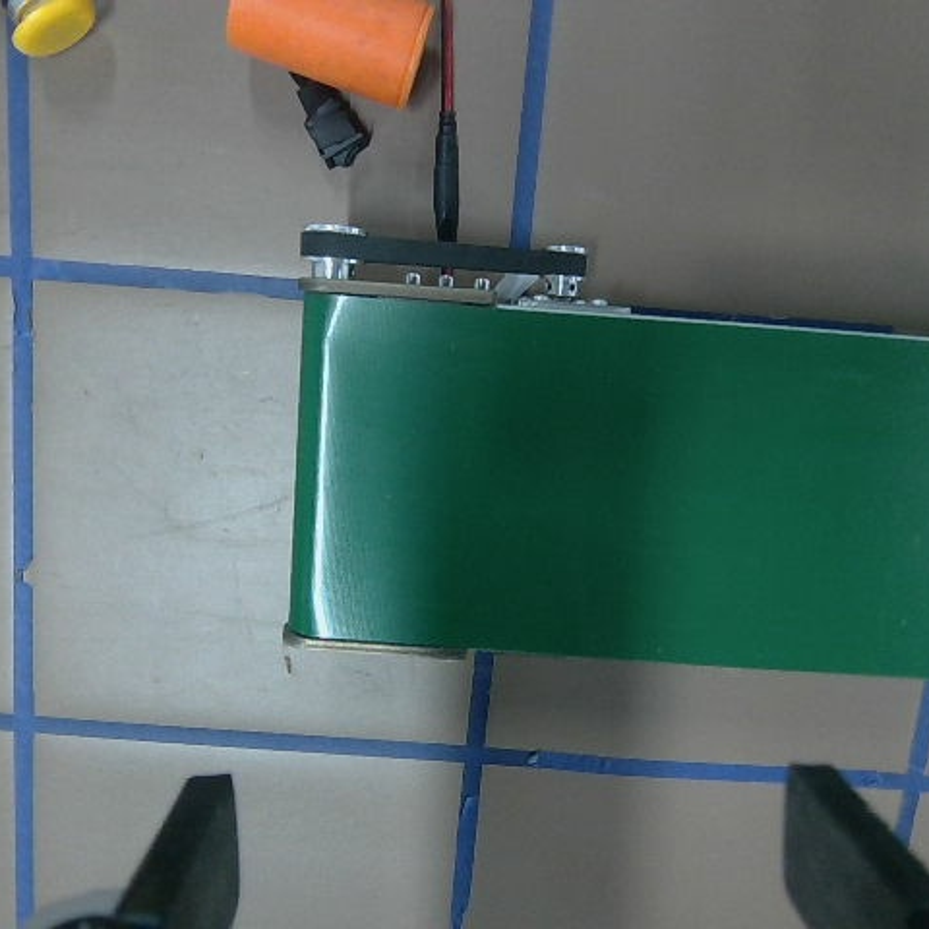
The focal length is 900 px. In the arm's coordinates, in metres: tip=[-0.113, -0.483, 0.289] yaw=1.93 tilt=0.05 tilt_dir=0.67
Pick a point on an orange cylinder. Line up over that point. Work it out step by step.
Orange cylinder: pixel (360, 47)
Where the gripper would land: (458, 519)
Offset right in the picture ≈ -0.037 m
Offset up in the picture ≈ 0.198 m
Picture right, in the arm's axes = (cos(yaw), sin(yaw)) = (cos(1.93), sin(1.93)) = (-0.352, 0.936)
Picture up, in the arm's axes = (-sin(yaw), cos(yaw)) = (-0.936, -0.352)
Move = offset right × picture right + offset up × picture up = -0.037 × (-0.352, 0.936) + 0.198 × (-0.936, -0.352) = (-0.172, -0.104) m
Target = tip + move = (-0.113, -0.483) + (-0.172, -0.104) = (-0.285, -0.587) m
Distance to move = √((-0.172)² + (-0.104)²) = 0.201 m
Lined up already (within 0.02 m)? 0.201 ≥ 0.02, so no
